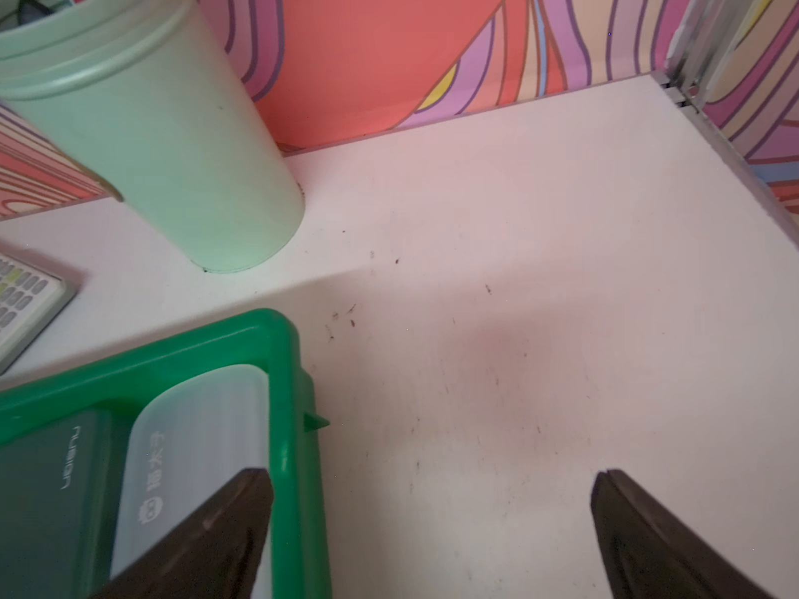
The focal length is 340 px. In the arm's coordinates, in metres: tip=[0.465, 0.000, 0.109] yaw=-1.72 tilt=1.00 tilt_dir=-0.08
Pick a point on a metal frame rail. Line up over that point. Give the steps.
Metal frame rail: at (796, 232)
Going straight down, the gripper lands at: (464, 502)
Offset right in the image ≈ 0.251 m
Offset up in the image ≈ 0.163 m
Image right, in the arm's axes = (cos(yaw), sin(yaw)) = (cos(-1.72), sin(-1.72)) = (-0.149, -0.989)
Image up, in the arm's axes = (-sin(yaw), cos(yaw)) = (0.989, -0.149)
Move = offset right × image right + offset up × image up = 0.251 × (-0.149, -0.989) + 0.163 × (0.989, -0.149) = (0.124, -0.273) m
Goal = tip + move = (0.465, 0.000) + (0.124, -0.273) = (0.589, -0.273) m
Distance to move = √(0.124² + (-0.273)²) = 0.300 m
Lined up before the move (within 0.02 m)? 0.300 ≥ 0.02, so no
